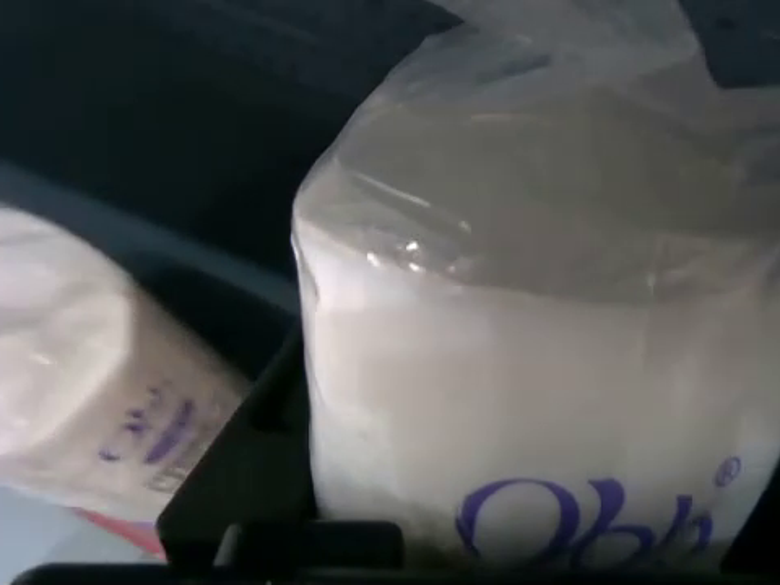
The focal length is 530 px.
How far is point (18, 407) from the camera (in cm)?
13.0
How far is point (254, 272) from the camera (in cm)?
34.6
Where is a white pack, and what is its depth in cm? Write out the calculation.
Location: (64, 390)
Edges: (19, 489), (109, 261)
Apparent span = √((109 − 19)² + (489 − 261)²) = 245 px
True span ≈ 6.7 cm
Depth = focal length × true span ÷ apparent span = 530 × 6.7 ÷ 245 = 14.5 cm
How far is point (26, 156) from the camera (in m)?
0.394
